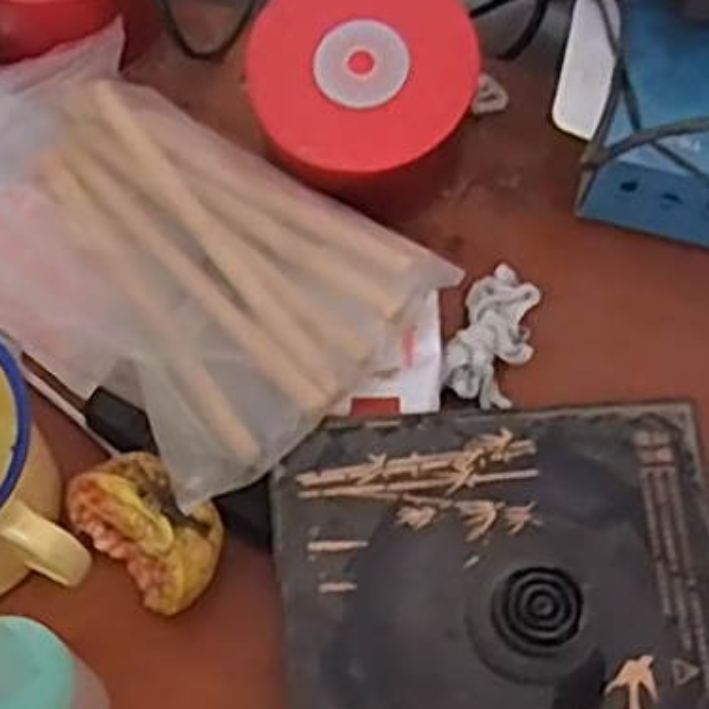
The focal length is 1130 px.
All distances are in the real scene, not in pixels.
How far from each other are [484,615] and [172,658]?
137 millimetres

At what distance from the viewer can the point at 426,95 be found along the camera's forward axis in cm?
52.8

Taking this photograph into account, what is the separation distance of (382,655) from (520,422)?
119 millimetres

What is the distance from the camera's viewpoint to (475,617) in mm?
451

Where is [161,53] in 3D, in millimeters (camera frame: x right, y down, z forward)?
(-102, -156, 607)

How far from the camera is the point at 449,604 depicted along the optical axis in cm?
45.3

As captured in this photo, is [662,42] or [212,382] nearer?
[212,382]

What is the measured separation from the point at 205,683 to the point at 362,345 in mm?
161

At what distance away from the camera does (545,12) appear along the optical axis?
0.615 meters

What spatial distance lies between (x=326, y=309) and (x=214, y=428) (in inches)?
2.88

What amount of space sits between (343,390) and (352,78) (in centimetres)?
14.7

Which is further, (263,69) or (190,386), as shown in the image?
(263,69)

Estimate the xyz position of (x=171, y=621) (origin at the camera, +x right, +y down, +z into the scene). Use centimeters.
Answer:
(-8.0, 11.6, 48.2)

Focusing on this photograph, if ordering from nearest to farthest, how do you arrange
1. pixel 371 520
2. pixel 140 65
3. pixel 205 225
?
1. pixel 371 520
2. pixel 205 225
3. pixel 140 65

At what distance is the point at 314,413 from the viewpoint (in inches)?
18.68

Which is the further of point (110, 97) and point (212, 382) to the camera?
point (110, 97)

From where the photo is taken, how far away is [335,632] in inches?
17.47

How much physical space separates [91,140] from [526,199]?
0.724ft

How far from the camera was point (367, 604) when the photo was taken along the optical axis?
45.0 centimetres

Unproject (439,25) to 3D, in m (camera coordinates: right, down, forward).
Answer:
(0.038, -0.149, 0.536)

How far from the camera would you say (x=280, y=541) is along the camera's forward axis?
461 millimetres

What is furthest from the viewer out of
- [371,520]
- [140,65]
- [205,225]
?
[140,65]

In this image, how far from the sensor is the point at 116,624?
0.484 m
